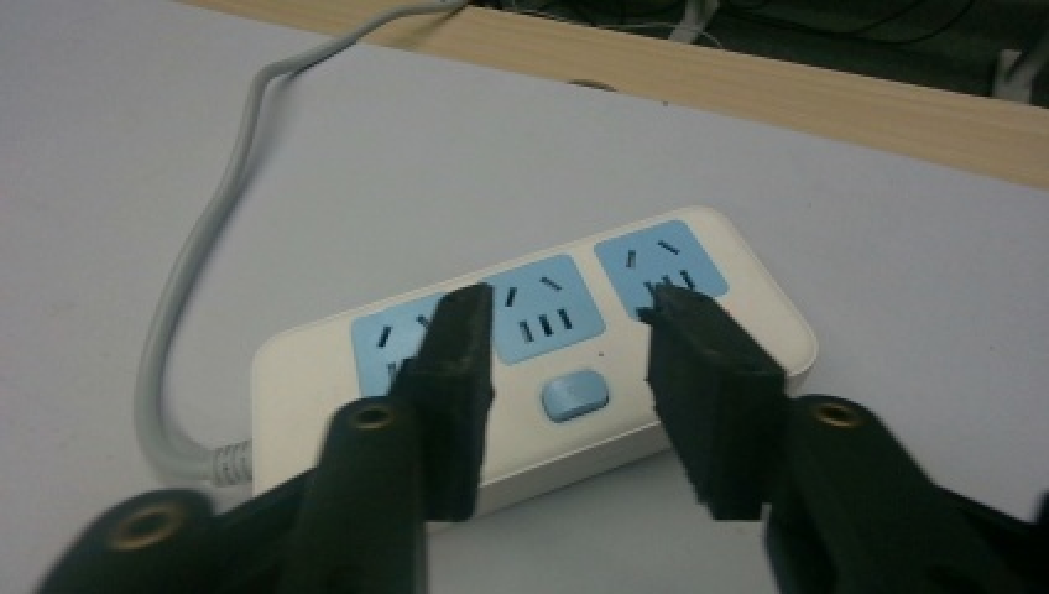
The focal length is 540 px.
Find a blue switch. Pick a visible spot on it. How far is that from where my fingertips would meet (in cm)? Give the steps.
Where the fingertips would meet: at (566, 327), depth ≈ 11.2 cm
Blue switch: at (572, 392), depth ≈ 15.1 cm
Forward = object depth − fingertip depth = 15.1 − 11.2 = 3.9 cm
Right of the fingertips ≈ 0.5 cm
Down from the fingertips ≈ 2.0 cm
Total distance = √(forward² + right² + down²) = √(3.9² + 0.5² + 2.0²) = 4.4 cm
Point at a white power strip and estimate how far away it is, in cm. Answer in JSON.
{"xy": [572, 426], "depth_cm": 14.8}
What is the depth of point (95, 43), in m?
0.38
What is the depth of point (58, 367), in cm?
21.2
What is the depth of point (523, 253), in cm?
22.5
